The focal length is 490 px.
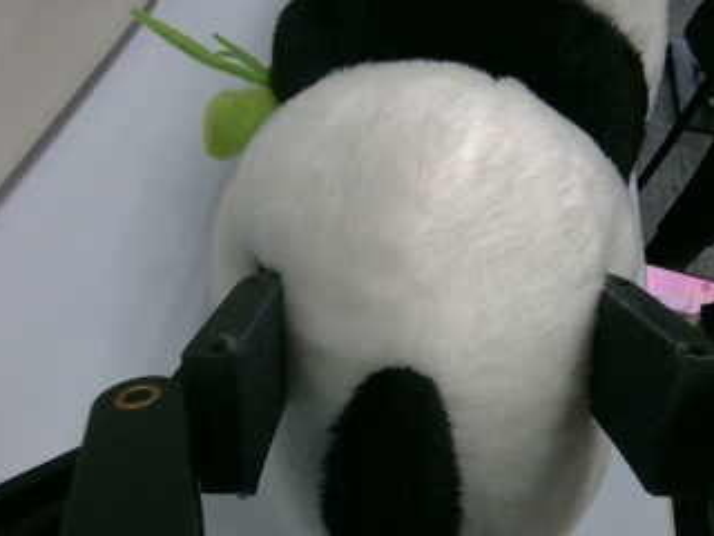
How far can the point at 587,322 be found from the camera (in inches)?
3.06

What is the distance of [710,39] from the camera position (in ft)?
0.882

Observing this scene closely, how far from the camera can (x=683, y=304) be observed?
1.404ft

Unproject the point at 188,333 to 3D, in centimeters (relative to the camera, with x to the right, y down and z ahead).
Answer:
(-7.0, 2.7, 20.6)

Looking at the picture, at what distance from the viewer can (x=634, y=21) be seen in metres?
0.129

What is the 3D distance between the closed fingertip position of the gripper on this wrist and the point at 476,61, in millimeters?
69

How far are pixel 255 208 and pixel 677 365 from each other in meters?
0.071

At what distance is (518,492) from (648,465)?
2.1cm

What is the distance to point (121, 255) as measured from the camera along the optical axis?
21.9cm

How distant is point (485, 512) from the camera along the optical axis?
7.6 centimetres

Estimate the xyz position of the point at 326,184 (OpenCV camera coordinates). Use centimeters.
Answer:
(-0.5, -1.4, 8.0)

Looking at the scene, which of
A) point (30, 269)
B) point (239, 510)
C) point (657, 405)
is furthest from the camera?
point (30, 269)

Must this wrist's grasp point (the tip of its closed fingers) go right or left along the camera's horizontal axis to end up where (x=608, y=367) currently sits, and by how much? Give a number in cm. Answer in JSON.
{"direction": "right", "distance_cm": 2.3}

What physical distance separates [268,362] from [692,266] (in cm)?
116.9

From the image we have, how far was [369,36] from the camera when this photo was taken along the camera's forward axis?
0.459 feet

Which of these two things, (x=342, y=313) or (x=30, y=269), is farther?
(x=30, y=269)

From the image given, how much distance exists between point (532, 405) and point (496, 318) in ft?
0.052

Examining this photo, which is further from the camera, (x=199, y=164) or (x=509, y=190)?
(x=199, y=164)

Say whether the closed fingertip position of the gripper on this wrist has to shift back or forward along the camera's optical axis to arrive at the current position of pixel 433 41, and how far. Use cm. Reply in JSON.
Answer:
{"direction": "forward", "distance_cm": 2.2}

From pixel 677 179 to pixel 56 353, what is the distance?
1.265 metres

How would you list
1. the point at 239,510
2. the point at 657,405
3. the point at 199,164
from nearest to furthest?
the point at 657,405 < the point at 239,510 < the point at 199,164

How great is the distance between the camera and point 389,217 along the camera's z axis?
7.4 cm

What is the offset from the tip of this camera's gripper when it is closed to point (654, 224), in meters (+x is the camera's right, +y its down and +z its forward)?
(0.646, -0.105, 0.921)

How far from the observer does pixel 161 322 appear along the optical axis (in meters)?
0.207

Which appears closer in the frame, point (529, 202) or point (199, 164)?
point (529, 202)

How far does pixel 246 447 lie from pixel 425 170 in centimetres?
4.9

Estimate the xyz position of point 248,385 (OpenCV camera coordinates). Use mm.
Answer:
(-15, 17, 71)
